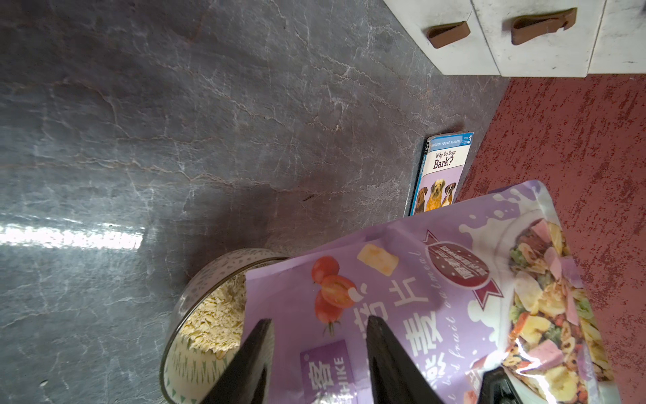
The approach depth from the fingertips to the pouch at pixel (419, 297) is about 2.8 cm.
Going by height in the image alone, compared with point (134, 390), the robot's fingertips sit higher.
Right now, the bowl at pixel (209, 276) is 8.8 cm from the gripper tips.
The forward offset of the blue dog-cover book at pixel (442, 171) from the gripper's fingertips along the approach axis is 35.4 cm.
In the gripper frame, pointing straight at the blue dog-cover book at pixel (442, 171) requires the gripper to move down.
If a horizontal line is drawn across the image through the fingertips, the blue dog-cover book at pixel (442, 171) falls above it.
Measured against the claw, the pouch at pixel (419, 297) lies right.
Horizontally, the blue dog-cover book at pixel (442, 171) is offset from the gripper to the right.
